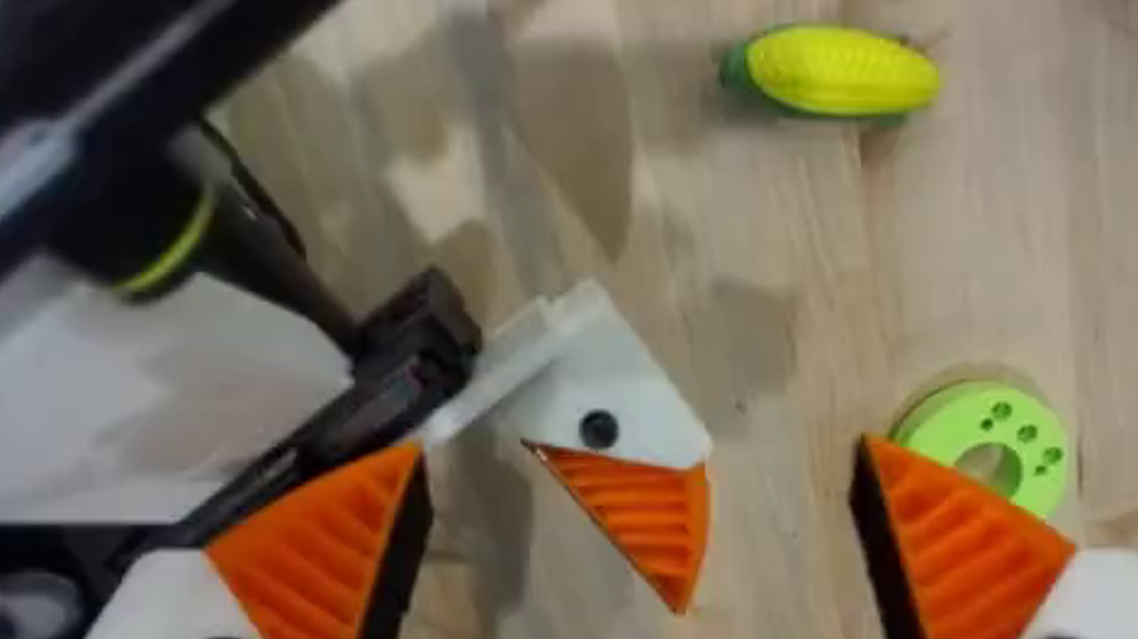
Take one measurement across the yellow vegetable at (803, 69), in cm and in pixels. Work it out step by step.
Actual span: about 9.0 cm
Opposite edges: (721, 65), (939, 78)
Span in pixels = sqrt((939 - 721)^2 + (78 - 65)^2) = 218 px
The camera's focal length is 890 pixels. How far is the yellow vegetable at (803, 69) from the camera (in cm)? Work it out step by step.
Distance from the camera = focal length * actual span / span in pixels = 890 * 9.0 / 218 = 36.7 cm
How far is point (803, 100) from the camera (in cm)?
34.8
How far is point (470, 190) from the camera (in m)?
0.379
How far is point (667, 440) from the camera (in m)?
0.236
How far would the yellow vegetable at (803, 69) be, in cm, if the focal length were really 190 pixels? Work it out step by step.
Distance from the camera = focal length * actual span / span in pixels = 190 * 9.0 / 218 = 7.8 cm
